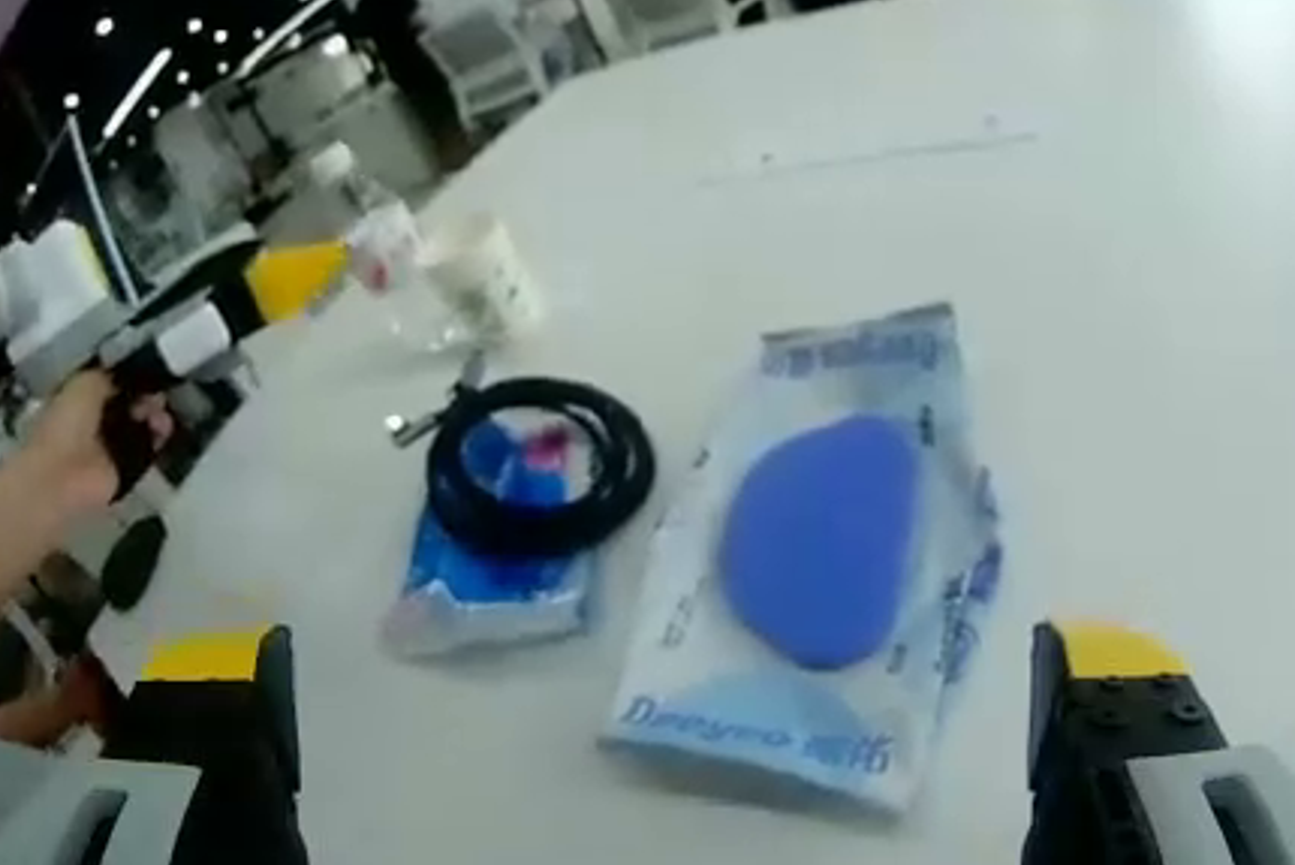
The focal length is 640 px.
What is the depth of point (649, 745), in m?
0.175
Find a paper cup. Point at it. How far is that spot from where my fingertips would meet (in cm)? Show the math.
Where the fingertips would meet: at (710, 614), depth: about 12.8 cm
Paper cup: at (471, 263), depth: about 41.0 cm
Ahead = object depth - fingertip depth = 41.0 - 12.8 = 28.2 cm
Right of the fingertips: about -13.5 cm
Down from the fingertips: about -11.5 cm
Distance = sqrt(ahead^2 + right^2 + down^2) = sqrt(28.2^2 + (-13.5)^2 + (-11.5)^2) = 33.3 cm
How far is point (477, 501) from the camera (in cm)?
27.6
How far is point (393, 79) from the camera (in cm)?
318.3
